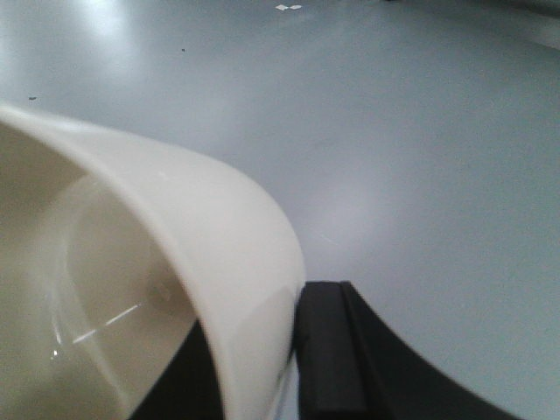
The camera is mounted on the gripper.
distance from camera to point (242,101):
1.8 m
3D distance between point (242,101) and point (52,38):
1.2 m
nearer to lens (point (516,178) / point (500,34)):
point (516,178)
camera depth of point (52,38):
2.3 m
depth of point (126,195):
0.1 m
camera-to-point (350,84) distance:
1.9 m
